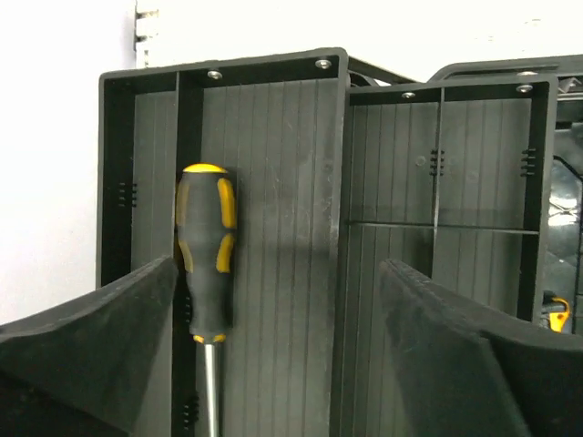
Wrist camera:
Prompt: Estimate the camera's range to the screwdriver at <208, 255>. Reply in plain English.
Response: The screwdriver at <208, 255> has a depth from the camera of 19.9 cm.

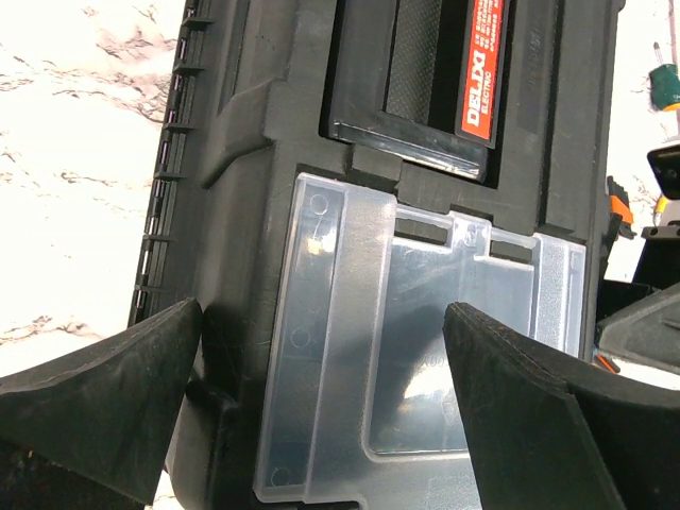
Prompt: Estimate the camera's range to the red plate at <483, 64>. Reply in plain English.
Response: The red plate at <483, 64> has a depth from the camera of 16.6 cm.

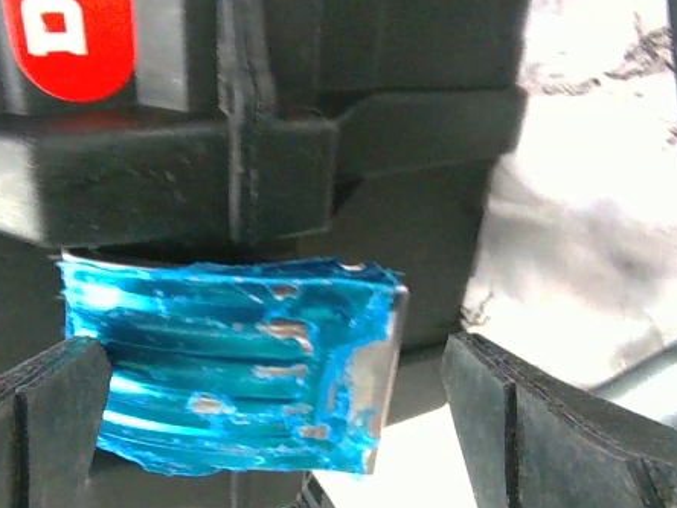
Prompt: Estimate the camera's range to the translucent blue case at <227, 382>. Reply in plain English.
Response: The translucent blue case at <227, 382> has a depth from the camera of 14.7 cm.

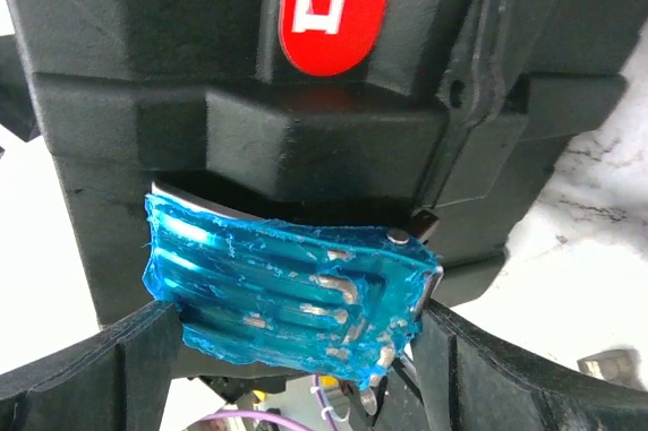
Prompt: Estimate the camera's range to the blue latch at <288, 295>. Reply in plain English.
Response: The blue latch at <288, 295> has a depth from the camera of 12.5 cm.

